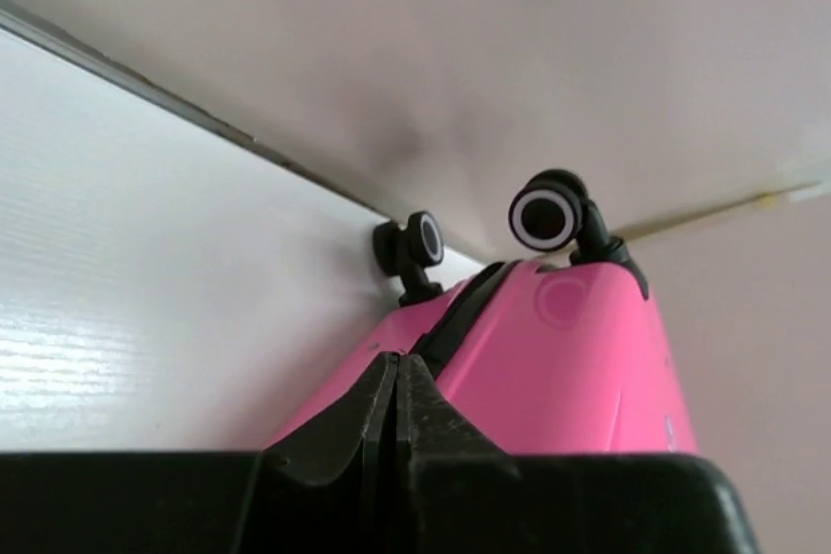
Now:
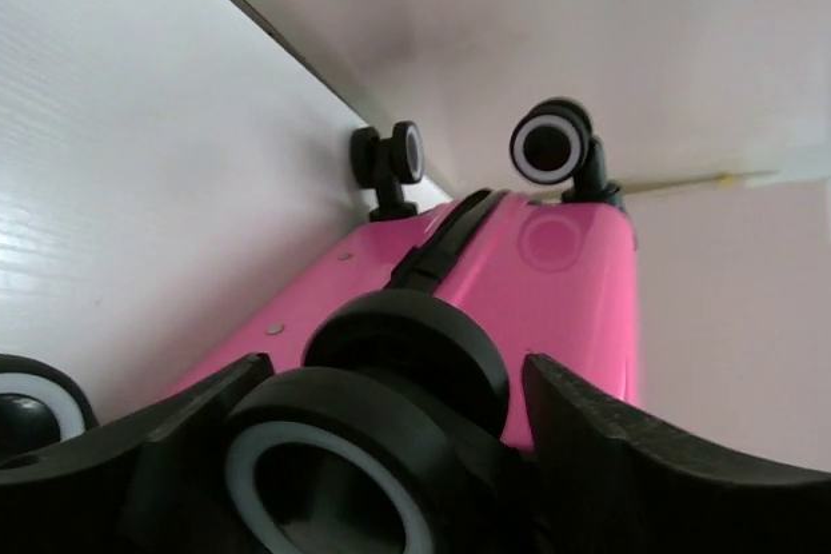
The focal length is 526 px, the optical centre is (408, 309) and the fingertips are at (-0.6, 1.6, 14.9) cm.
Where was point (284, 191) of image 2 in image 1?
[315, 293]
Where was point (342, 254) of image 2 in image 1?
[371, 344]
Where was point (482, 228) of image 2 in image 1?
[491, 303]
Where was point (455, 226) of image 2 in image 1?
[463, 306]
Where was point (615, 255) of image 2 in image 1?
[616, 309]
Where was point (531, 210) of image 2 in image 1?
[542, 275]
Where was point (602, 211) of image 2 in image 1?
[604, 268]
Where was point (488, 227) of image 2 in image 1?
[498, 300]
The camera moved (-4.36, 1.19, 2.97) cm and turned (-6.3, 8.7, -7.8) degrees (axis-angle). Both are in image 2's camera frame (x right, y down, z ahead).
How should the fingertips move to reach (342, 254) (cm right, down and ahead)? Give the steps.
Match in image 1: (371, 344)
Lens distortion: small
Corrected for the turn = (371, 344) rotated by (6.3, -8.7, 7.8) degrees = (289, 275)
Disparity in x = 289 − 342 = -53 px
Pixels from centre = 289 − 408 = -119 px
Depth = (focal length × move right − pixels from centre × move ahead) ÷ disparity = (526 × (-4.36) − (-119) × 2.97) ÷ (-53) = (-2293.36 − (-353.43)) ÷ (-53) = -1939.93 ÷ (-53) = 36.6 cm
Right of the camera = (x − centre x) × depth ÷ focal length = (342 − 408) × 36.6 ÷ 526 = -4.6 cm
Down from the camera = (y − centre y) × depth ÷ focal length = (254 − 309) × 36.6 ÷ 526 = -3.8 cm
From the fingertips = (right, down, depth) − fingertips = (-4.6, -3.8, 36.6) − (-0.6, 1.6, 14.9) = (-4.0, -5.4, 21.7) cm
If I closed now, would that point be between the fingertips? no
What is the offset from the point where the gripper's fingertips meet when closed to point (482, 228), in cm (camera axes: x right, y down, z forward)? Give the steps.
Match in image 1: (491, 303)
Lens distortion: small
Corrected for the turn = (491, 303) rotated by (6.3, -8.7, 7.8) degrees = (415, 251)
Disparity in x = 415 − 482 = -67 px
Pixels from centre = 415 − 408 = 7 px
Depth = (focal length × move right − pixels from centre × move ahead) ÷ disparity = (526 × (-4.36) − 7 × 2.97) ÷ (-67) = (-2293.36 − 20.79) ÷ (-67) = -2314.15 ÷ (-67) = 34.5 cm
Right of the camera = (x − centre x) × depth ÷ focal length = (482 − 408) × 34.5 ÷ 526 = 4.9 cm
Down from the camera = (y − centre y) × depth ÷ focal length = (228 − 309) × 34.5 ÷ 526 = -5.3 cm
From the fingertips = (right, down, depth) − fingertips = (4.9, -5.3, 34.5) − (-0.6, 1.6, 14.9) = (5.5, -6.9, 19.6) cm
If I closed now, would that point be between the fingertips? no
